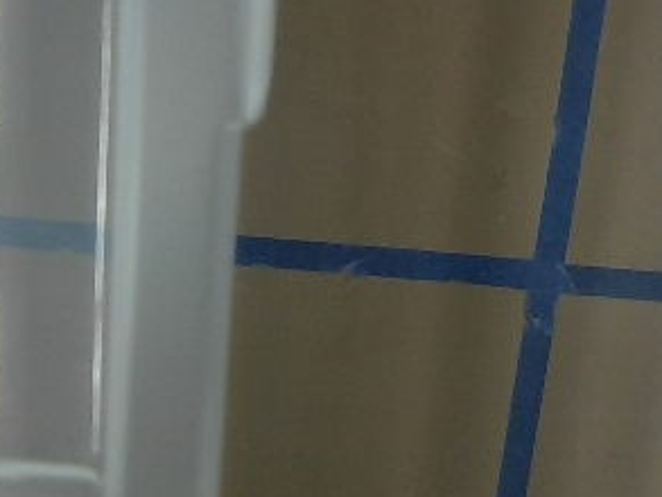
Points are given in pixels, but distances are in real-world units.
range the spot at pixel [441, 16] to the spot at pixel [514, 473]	15.5 cm
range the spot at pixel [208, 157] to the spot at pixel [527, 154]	9.8 cm
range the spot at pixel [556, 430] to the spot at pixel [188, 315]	12.7 cm
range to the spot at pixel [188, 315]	33.6 cm
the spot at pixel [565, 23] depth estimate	30.6 cm
